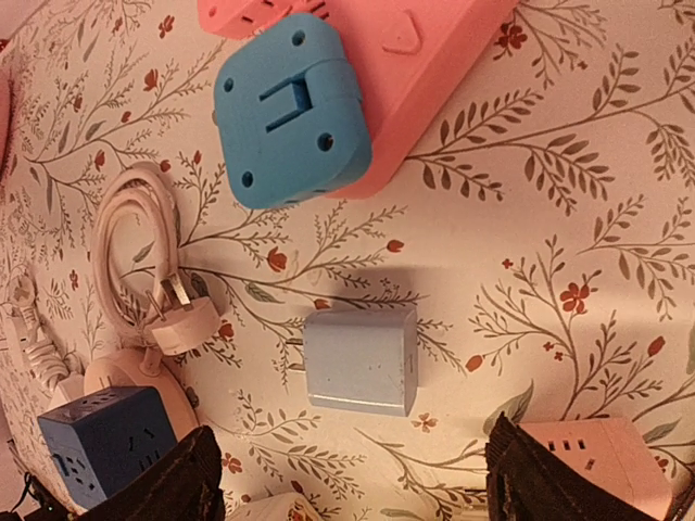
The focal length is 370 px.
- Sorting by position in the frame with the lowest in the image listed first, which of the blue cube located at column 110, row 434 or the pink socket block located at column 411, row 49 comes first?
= the blue cube
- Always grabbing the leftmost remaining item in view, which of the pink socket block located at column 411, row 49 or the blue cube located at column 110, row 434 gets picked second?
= the pink socket block
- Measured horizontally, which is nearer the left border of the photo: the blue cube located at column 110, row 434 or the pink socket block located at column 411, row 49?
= the blue cube
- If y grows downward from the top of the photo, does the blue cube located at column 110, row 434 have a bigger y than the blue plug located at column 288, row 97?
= yes
